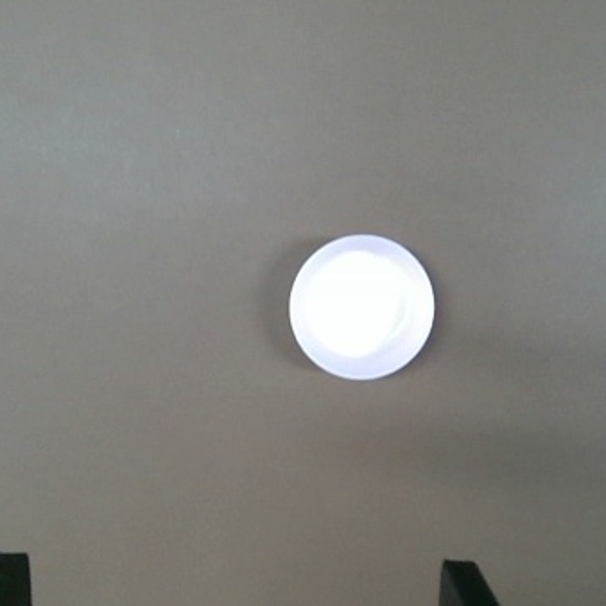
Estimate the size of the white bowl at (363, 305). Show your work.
Actual span ≈ 12.5 cm
Edges: (361, 235), (361, 380)
Apparent span = 380 − 235 = 145 px
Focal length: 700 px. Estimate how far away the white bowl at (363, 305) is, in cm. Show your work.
Distance = focal length × actual span ÷ apparent span = 700 × 12.5 ÷ 145 = 60.3 cm
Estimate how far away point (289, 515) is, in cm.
65.1
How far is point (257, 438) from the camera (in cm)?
64.3
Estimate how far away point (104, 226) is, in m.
0.625
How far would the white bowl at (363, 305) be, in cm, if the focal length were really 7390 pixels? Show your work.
Distance = focal length × actual span ÷ apparent span = 7390 × 12.5 ÷ 145 = 637.1 cm
